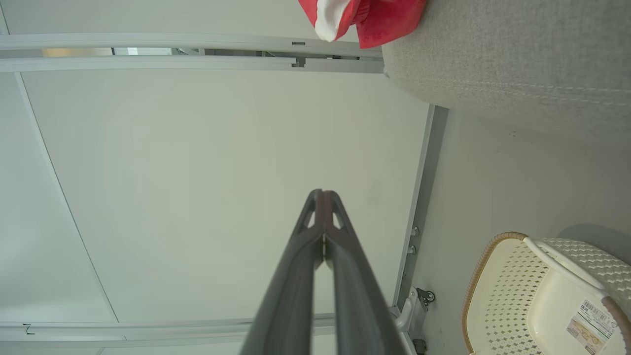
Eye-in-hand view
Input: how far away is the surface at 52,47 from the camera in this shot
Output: ~59.3 cm.
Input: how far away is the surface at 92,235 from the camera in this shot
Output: ~80.4 cm.
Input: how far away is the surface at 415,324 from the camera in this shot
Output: ~92.7 cm.
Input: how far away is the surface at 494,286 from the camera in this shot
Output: ~45.7 cm.
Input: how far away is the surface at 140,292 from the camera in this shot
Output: ~90.7 cm.
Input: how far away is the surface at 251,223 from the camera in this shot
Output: ~83.5 cm.
